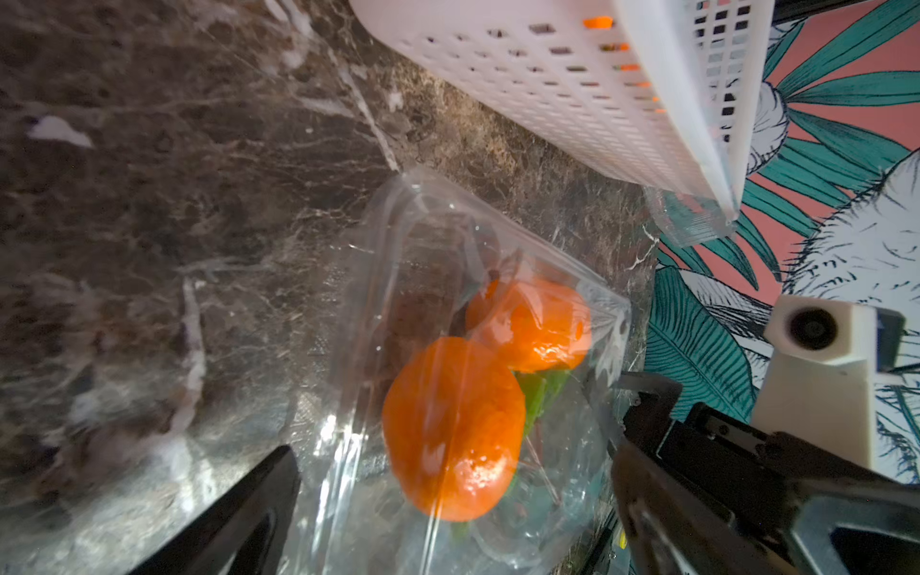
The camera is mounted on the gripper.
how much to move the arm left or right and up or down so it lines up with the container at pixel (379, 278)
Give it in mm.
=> Left: 32mm, up: 23mm.
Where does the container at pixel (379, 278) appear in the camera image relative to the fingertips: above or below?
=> Above.
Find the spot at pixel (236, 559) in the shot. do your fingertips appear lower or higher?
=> Higher.
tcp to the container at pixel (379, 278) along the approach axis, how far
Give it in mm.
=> About 66mm.
